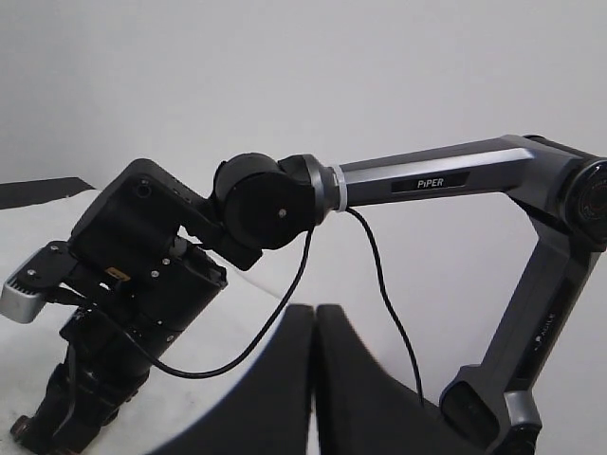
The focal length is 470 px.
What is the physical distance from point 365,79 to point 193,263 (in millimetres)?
454

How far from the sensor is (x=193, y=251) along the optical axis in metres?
0.336

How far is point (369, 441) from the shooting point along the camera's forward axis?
0.063 m

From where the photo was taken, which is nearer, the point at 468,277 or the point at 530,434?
the point at 530,434

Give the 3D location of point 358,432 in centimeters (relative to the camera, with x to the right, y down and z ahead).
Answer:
(0.7, 3.1, 6.5)

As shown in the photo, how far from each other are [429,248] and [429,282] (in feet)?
0.188

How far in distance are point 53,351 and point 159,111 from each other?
44.7 centimetres

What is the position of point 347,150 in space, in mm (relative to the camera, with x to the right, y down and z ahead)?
(66, -88, 718)

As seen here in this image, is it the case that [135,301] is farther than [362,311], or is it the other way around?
[362,311]

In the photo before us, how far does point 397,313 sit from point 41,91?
733 millimetres

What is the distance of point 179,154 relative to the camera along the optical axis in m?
0.804

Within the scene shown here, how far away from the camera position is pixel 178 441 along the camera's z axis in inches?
2.45

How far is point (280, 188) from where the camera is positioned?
331mm

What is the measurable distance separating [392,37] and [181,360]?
0.506 m

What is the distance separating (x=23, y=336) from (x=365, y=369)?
1.578 feet

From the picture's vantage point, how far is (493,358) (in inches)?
18.33

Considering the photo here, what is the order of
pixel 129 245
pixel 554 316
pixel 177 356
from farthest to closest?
pixel 177 356 > pixel 554 316 > pixel 129 245

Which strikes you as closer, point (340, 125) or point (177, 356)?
point (177, 356)

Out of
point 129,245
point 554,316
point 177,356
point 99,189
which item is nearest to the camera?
point 129,245

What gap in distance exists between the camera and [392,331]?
0.786 m

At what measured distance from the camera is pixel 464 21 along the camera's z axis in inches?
24.72

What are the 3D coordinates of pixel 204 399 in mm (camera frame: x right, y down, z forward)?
(-108, 208, 510)

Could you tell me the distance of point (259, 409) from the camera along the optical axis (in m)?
0.071
